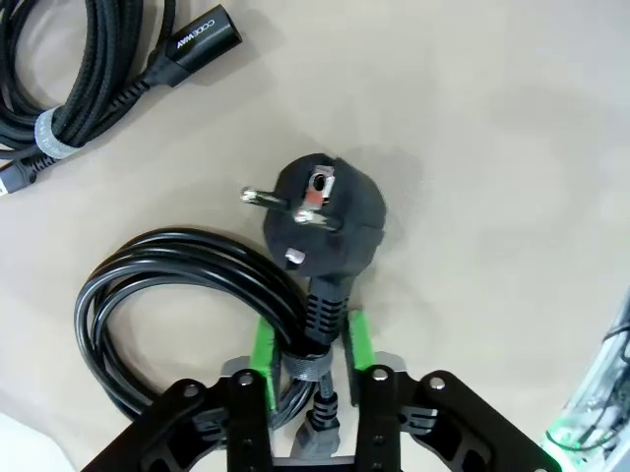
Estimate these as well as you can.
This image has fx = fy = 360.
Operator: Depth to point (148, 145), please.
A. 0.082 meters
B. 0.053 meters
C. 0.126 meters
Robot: C. 0.126 meters
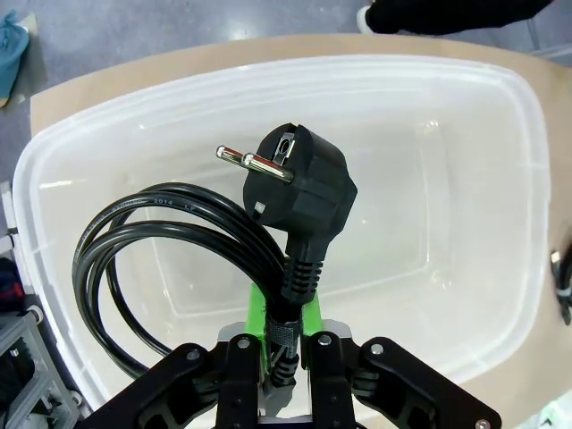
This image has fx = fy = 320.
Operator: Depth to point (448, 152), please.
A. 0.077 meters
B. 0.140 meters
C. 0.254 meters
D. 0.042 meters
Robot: C. 0.254 meters
